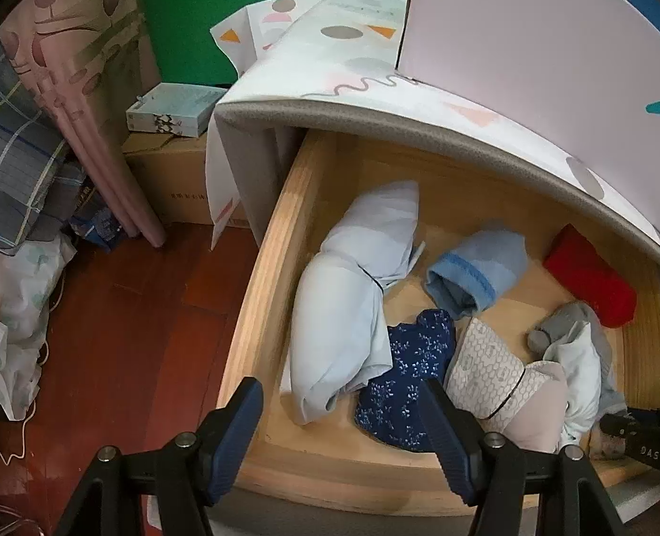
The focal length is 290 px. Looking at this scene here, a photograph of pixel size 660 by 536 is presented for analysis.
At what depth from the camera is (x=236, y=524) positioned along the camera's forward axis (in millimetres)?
70

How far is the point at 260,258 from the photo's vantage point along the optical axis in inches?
6.26

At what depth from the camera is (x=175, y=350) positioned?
0.505m

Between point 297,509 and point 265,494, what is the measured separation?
1.9cm

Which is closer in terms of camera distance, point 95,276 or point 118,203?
point 118,203

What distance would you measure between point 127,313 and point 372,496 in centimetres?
64.0

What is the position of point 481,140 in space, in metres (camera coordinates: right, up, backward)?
(0.069, 0.061, -0.113)

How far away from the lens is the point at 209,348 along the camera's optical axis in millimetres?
512

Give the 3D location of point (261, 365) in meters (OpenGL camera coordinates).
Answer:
(-0.037, -0.051, -0.145)

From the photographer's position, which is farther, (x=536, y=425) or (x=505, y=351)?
(x=505, y=351)

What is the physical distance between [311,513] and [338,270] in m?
0.138

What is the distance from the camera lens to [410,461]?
0.172 meters

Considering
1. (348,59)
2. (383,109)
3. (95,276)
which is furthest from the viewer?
(95,276)

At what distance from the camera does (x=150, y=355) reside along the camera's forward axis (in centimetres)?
49.8

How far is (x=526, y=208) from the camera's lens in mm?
280

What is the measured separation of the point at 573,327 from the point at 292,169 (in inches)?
9.72

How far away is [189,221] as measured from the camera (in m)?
0.615

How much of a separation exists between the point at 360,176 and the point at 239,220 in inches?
15.11

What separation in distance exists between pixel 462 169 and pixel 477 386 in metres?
0.234

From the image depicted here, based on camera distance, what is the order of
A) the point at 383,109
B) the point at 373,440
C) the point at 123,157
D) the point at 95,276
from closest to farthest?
the point at 383,109, the point at 373,440, the point at 123,157, the point at 95,276

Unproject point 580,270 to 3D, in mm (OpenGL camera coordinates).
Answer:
(252, 6, -214)

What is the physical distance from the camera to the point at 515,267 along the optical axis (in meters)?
0.198
